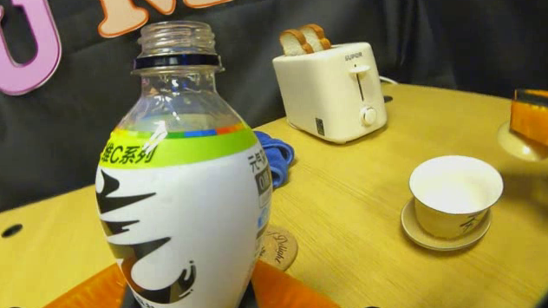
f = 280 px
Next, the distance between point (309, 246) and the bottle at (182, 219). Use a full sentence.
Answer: The estimated distance from the bottle at (182, 219) to point (309, 246) is 22.9 cm.
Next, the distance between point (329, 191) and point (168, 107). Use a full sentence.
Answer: The estimated distance from point (168, 107) to point (329, 191) is 31.7 cm.
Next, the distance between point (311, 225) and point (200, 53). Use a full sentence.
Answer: The estimated distance from point (200, 53) to point (311, 225) is 26.9 cm.
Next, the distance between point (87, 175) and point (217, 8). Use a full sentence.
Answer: The estimated distance from point (217, 8) to point (87, 175) is 65.5 cm.
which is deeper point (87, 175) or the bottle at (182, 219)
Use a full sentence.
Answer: Between point (87, 175) and the bottle at (182, 219), the object deeper in the scene is point (87, 175).
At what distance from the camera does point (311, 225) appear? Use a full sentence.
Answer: From the lens, point (311, 225) is about 31.1 cm away.
